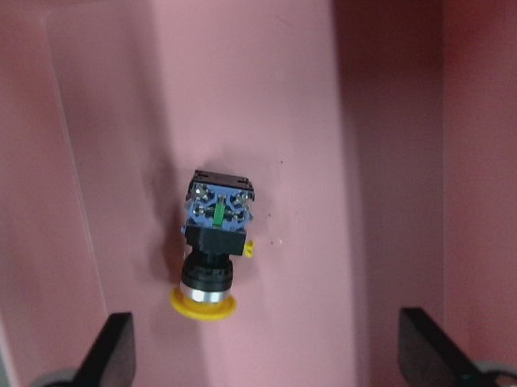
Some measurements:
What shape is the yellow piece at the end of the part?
It's a round, flared ring or disc, seen from the side.
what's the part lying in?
a pink bin
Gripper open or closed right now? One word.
Open
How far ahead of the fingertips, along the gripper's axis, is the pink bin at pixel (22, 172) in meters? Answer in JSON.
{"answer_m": 0.036}
